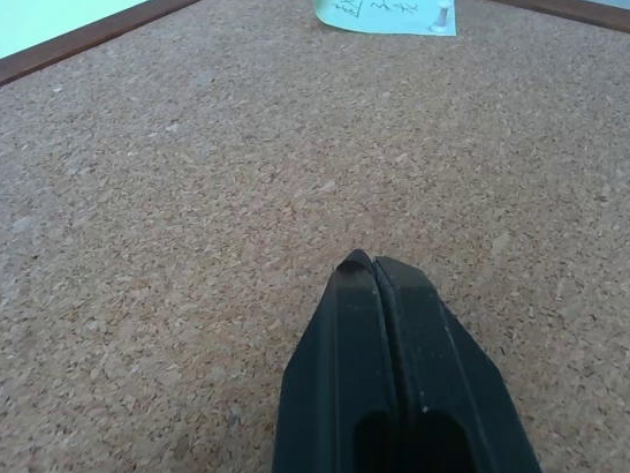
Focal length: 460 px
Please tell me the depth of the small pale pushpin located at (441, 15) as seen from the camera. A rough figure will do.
~0.20 metres
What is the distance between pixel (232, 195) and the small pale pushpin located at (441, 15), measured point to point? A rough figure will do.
~0.13 metres
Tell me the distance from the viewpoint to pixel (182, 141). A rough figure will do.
~0.15 metres
